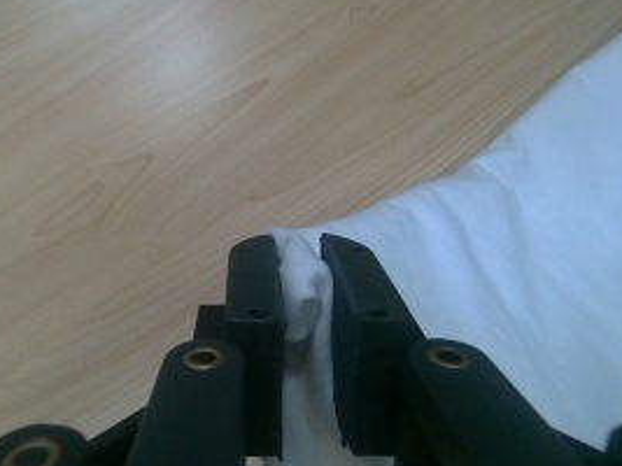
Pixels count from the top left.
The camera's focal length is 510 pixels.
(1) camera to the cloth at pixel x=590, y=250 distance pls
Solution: 8.4in
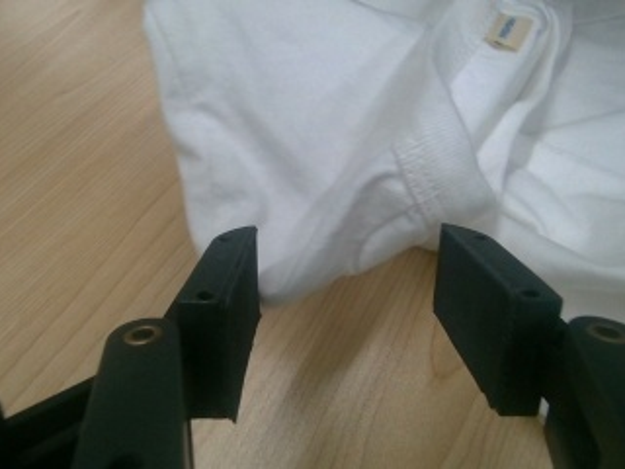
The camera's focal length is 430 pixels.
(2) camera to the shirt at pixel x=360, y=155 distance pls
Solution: 4.5in
